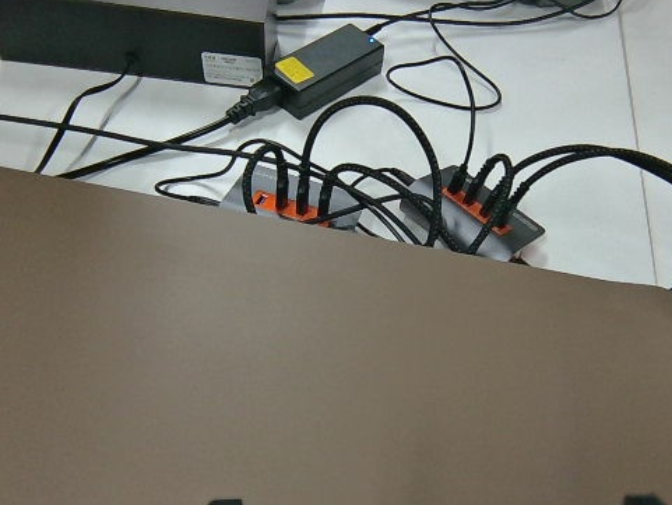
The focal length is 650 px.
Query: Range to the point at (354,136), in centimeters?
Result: approximately 54.5 cm
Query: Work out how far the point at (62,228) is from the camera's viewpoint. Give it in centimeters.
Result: approximately 37.7 cm
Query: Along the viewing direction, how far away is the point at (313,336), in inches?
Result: approximately 13.7 in
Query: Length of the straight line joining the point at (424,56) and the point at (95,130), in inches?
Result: approximately 12.1 in
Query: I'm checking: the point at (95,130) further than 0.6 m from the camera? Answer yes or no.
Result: no
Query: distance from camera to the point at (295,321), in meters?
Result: approximately 0.352 m
